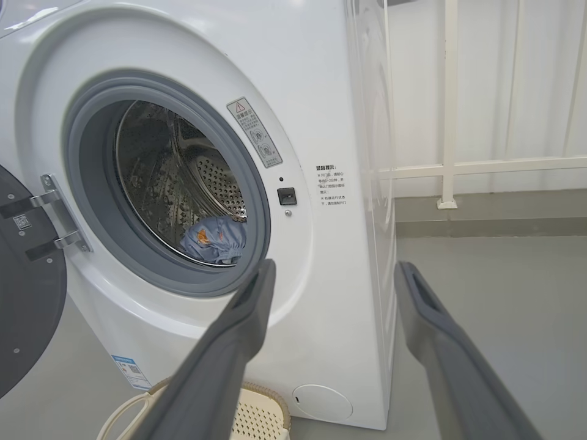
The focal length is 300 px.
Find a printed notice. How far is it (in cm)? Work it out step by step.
Position in the image: (332, 191)
Endpoints: (329, 164), (334, 205)
Apparent span = √((334 − 329)² + (205 − 164)²) = 41 px
Real span ≈ 4.5 cm
Depth = focal length × real span ÷ apparent span = 300 × 4.5 ÷ 41 = 32.9 cm
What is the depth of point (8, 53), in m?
0.331
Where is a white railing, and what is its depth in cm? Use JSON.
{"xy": [504, 165], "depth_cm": 100.1}
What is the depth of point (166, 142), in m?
0.660
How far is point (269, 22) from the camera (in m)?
0.268
